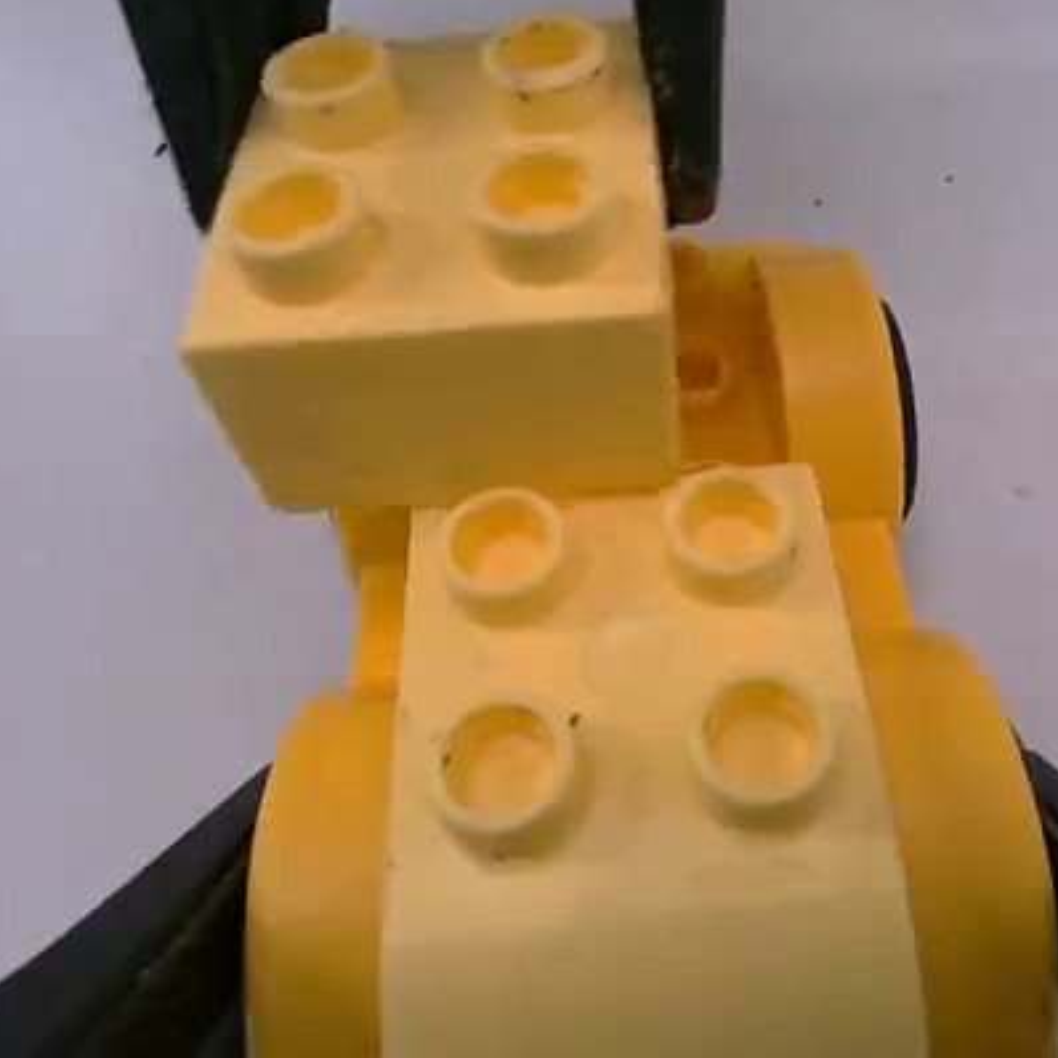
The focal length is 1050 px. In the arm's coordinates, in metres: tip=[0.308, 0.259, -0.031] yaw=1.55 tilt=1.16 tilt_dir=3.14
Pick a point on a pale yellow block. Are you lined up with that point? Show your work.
Pale yellow block: pixel (644, 838)
Where the gripper would land if lowered vertically: (670, 814)
Error right in the image ≈ -0.001 m
Error up in the image ≈ -0.012 m
Image right, in the arm's axes = (cos(yaw), sin(yaw)) = (cos(1.55), sin(1.55)) = (0.021, 1.000)
Image up, in the arm's axes = (-sin(yaw), cos(yaw)) = (-1.000, 0.021)
Move = error right × image right + error up × image up = -0.001 × (0.021, 1.000) + (-0.012) × (-1.000, 0.021) = (0.012, -0.001) m
Target = tip + move = (0.308, 0.259) + (0.012, -0.001) = (0.320, 0.258) m
Length of the move = √(0.012² + (-0.001)²) = 0.012 m
Lined up (within 0.02 m)? 0.012 < 0.02, so yes
